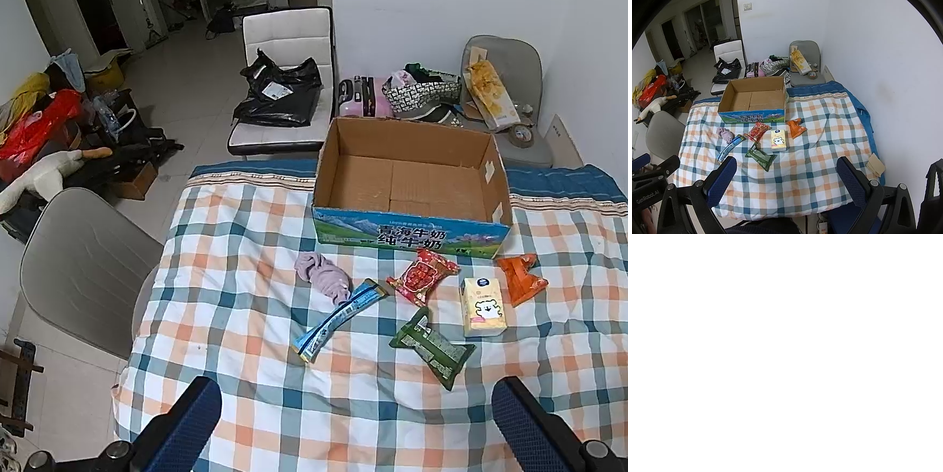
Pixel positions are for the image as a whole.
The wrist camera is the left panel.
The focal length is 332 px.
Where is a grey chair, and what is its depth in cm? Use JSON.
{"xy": [83, 265], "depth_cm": 65.3}
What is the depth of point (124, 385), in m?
0.474
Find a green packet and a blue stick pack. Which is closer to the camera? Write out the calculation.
Green packet: pixel (432, 348), depth ≈ 46.8 cm
Blue stick pack: pixel (339, 319), depth ≈ 51.5 cm
Comparison: 46.8 < 51.5
Closer to the camera: green packet
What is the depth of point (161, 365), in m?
0.479
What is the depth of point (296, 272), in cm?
57.6
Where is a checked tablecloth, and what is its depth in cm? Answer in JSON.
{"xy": [353, 427], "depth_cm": 45.0}
